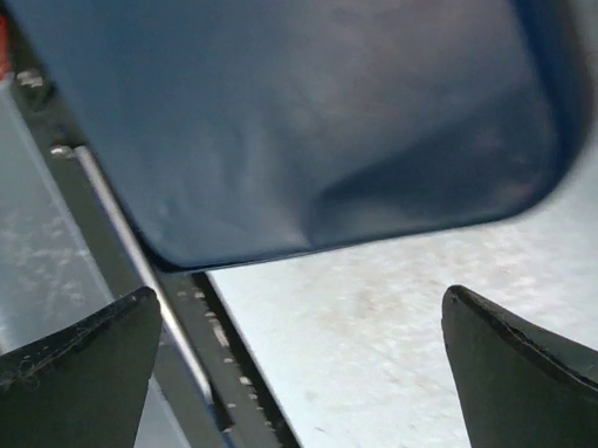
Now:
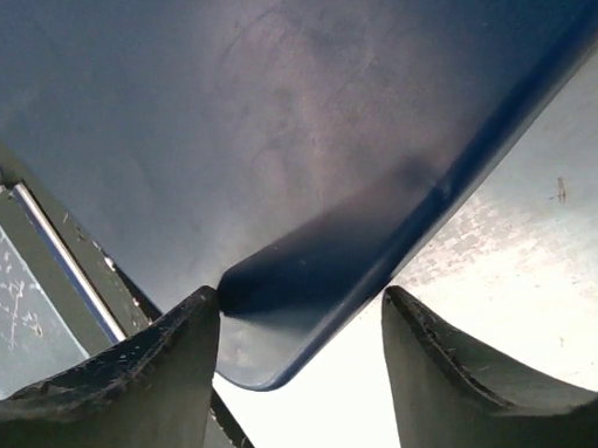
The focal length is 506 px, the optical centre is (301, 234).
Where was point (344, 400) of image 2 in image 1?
[402, 380]
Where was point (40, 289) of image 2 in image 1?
[87, 255]
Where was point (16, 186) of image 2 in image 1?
[79, 148]
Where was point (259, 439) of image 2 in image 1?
[299, 421]
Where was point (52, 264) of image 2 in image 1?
[103, 230]
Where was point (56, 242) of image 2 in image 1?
[111, 207]
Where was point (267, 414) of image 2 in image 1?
[312, 394]
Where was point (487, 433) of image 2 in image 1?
on the gripper
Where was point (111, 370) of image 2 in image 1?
on the gripper
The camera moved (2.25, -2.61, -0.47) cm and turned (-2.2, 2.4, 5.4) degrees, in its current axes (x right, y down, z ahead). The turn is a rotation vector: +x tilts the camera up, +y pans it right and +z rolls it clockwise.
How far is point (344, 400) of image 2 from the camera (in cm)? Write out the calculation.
Same point in image 1: (402, 380)
Lens distortion: small
With the camera's turn undone = (402, 380) rotated by (2.2, -2.4, -5.4) degrees = (391, 349)
Disparity in y = 349 - 400 = -51 px
Pixels from centre = 349 - 234 = 115 px
Depth = (focal length * move down - pixels from centre * move ahead) / disparity = (506 * (-2.61) - 115 * (-0.47)) / (-51) = (-1320.66 - (-54.05)) / (-51) = -1266.61 / (-51) = 24.8 cm
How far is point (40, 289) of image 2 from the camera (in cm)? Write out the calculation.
Same point in image 1: (87, 255)
Lens distortion: small
With the camera's turn undone = (87, 255) rotated by (2.2, -2.4, -5.4) degrees = (64, 257)
Disparity in y = 257 - 289 = -32 px
Pixels from centre = 257 - 234 = 23 px
Depth = (focal length * move down - pixels from centre * move ahead) / disparity = (506 * (-2.61) - 23 * (-0.47)) / (-32) = (-1320.66 - (-10.81)) / (-32) = -1309.85 / (-32) = 40.9 cm
